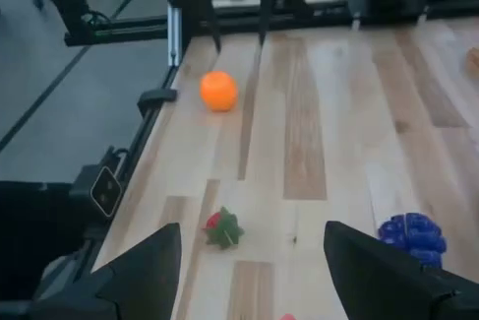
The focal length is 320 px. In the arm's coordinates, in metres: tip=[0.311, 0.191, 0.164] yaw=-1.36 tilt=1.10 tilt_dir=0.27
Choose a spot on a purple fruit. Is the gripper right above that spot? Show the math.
Purple fruit: at (412, 236)
Where the gripper would land: below the image
Offset right in the image ≈ 0.122 m
Offset up in the image ≈ 0.075 m
Image right, in the arm's axes = (cos(yaw), sin(yaw)) = (cos(-1.36), sin(-1.36)) = (0.209, -0.978)
Image up, in the arm's axes = (-sin(yaw), cos(yaw)) = (0.978, 0.209)
Move = offset right × image right + offset up × image up = 0.122 × (0.209, -0.978) + 0.075 × (0.978, 0.209) = (0.099, -0.104) m
Goal = tip + move = (0.311, 0.191) + (0.099, -0.104) = (0.410, 0.087) m
Length of the move = √(0.099² + (-0.104)²) = 0.144 m
Lined up (within 0.02 m)? 0.144 ≥ 0.02, so no
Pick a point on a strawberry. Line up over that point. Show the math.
Strawberry: at (222, 228)
Where the gripper would land: below the image
Offset right in the image ≈ -0.030 m
Offset up in the image ≈ 0.108 m
Image right, in the arm's axes = (cos(yaw), sin(yaw)) = (cos(-1.36), sin(-1.36)) = (0.209, -0.978)
Image up, in the arm's axes = (-sin(yaw), cos(yaw)) = (0.978, 0.209)
Move = offset right × image right + offset up × image up = -0.030 × (0.209, -0.978) + 0.108 × (0.978, 0.209) = (0.099, 0.052) m
Goal = tip + move = (0.311, 0.191) + (0.099, 0.052) = (0.410, 0.243) m
Length of the move = √(0.099² + 0.052²) = 0.112 m
Lined up already (within 0.02 m)? 0.112 ≥ 0.02, so no
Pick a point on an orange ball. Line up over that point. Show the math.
Orange ball: at (217, 91)
Where the gripper would land: below the image
Offset right in the image ≈ -0.036 m
Offset up in the image ≈ 0.324 m
Image right, in the arm's axes = (cos(yaw), sin(yaw)) = (cos(-1.36), sin(-1.36)) = (0.209, -0.978)
Image up, in the arm's axes = (-sin(yaw), cos(yaw)) = (0.978, 0.209)
Move = offset right × image right + offset up × image up = -0.036 × (0.209, -0.978) + 0.324 × (0.978, 0.209) = (0.309, 0.103) m
Goal = tip + move = (0.311, 0.191) + (0.309, 0.103) = (0.620, 0.294) m
Length of the move = √(0.309² + 0.103²) = 0.326 m
Lined up already (within 0.02 m)? 0.326 ≥ 0.02, so no
